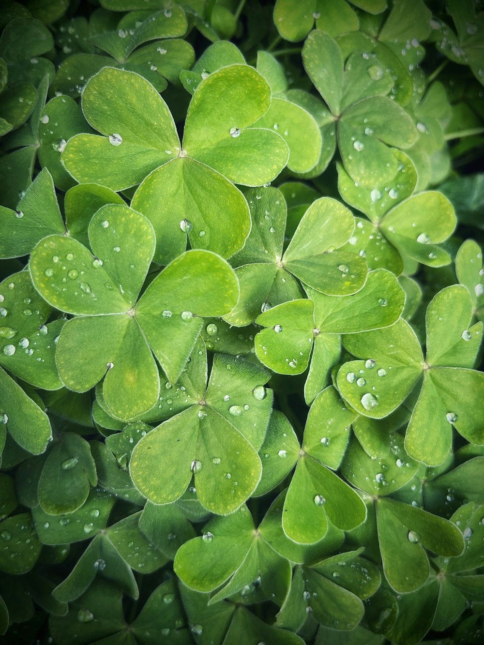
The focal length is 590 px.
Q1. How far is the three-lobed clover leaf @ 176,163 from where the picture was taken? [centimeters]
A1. 9.0 centimeters

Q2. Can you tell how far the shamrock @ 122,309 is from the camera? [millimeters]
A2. 88 millimeters

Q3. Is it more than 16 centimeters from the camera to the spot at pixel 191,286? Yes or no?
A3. no

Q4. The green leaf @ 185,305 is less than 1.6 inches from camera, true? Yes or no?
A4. no

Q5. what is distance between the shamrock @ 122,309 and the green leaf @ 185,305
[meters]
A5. 0.010 meters

